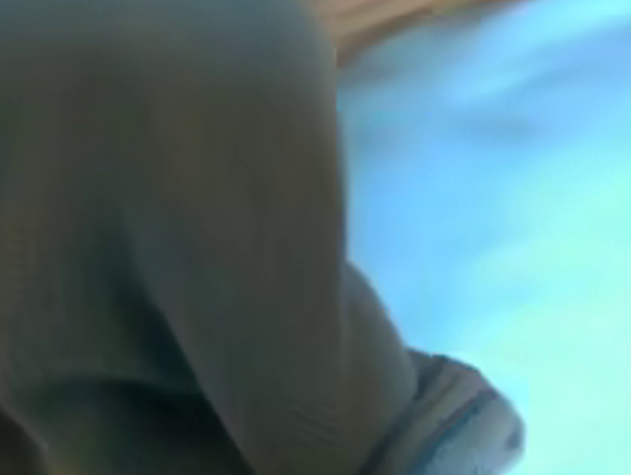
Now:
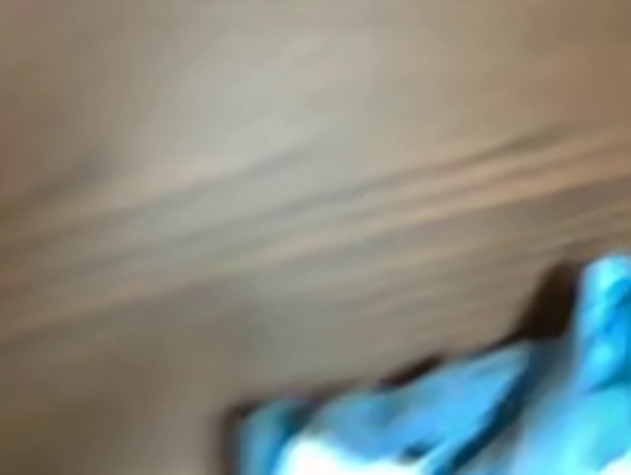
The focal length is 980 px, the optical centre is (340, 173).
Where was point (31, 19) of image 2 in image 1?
out of view
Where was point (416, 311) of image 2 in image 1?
out of view
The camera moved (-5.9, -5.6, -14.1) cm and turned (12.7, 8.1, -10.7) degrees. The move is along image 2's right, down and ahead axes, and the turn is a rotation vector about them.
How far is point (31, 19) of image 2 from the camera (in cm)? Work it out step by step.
Same point in image 1: out of view, so can't triangulate
Depth: about 36.1 cm
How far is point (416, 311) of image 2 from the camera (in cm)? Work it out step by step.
Same point in image 1: out of view, so can't triangulate
Depth: about 39.0 cm
